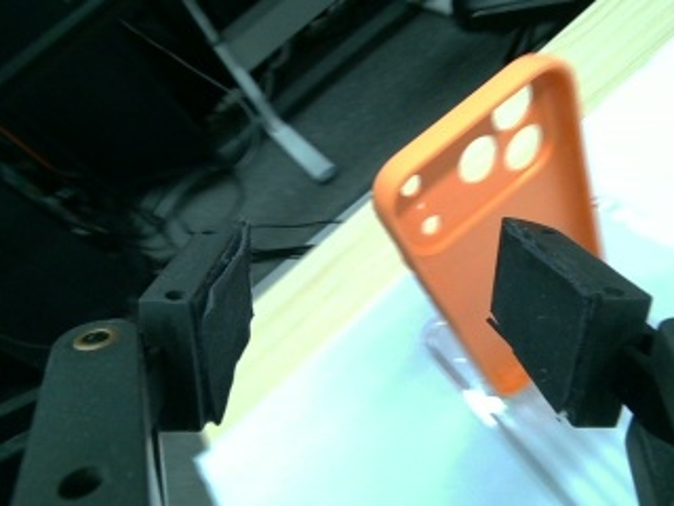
The camera is separated from point column 262, row 207 by 1.45 m.
The estimated depth of point column 87, row 245 from the camera is 1.28 m.
Out of point column 9, row 85 and point column 171, row 239, the one further from the camera is point column 171, row 239.
From the lens, point column 196, row 68 is about 1.57 m away.
The distance from the camera to point column 11, row 51 is 1.26 m.
The image puts point column 470, row 485 at a depth of 0.22 m.
